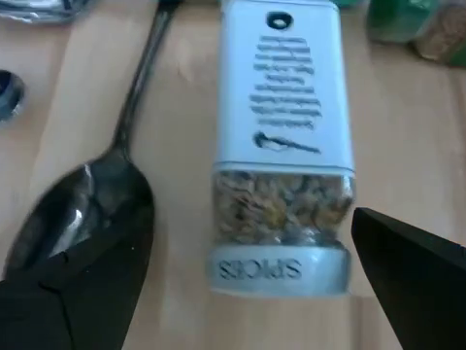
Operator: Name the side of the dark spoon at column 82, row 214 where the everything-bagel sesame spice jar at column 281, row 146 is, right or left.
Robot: right
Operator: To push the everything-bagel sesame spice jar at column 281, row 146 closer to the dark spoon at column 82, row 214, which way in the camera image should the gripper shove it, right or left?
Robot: left
